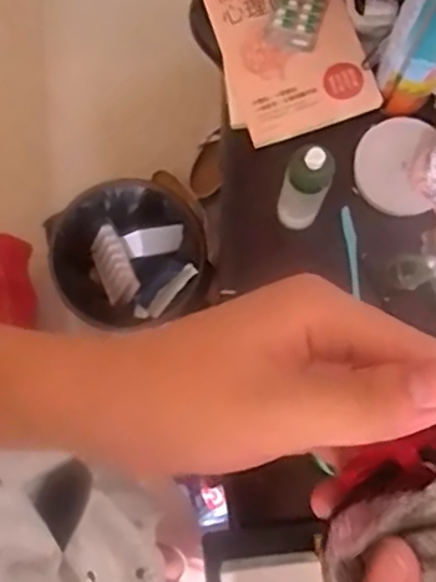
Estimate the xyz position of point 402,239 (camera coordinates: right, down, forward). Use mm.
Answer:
(203, -56, 794)

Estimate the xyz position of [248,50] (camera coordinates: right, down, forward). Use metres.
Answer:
(0.034, -0.267, 0.808)

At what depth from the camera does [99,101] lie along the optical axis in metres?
2.265

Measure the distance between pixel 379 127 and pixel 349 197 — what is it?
82 millimetres

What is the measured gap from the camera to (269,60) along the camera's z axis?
80.5 centimetres

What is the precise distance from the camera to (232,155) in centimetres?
82.6

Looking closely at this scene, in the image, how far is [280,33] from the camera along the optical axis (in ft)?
2.651

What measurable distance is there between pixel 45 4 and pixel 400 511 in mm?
2102

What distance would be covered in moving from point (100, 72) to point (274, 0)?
1495 mm

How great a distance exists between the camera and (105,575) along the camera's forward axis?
0.473 metres

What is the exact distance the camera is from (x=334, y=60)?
31.44 inches

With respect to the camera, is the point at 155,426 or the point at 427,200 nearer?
the point at 155,426

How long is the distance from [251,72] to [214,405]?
646mm

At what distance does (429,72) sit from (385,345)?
22.72 inches

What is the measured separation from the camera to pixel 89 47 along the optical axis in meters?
2.146

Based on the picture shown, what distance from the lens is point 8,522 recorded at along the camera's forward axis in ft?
1.115

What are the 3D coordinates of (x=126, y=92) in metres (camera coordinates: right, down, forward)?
(-0.284, -0.616, 2.256)

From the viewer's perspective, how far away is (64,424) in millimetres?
237

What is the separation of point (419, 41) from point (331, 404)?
0.555 meters
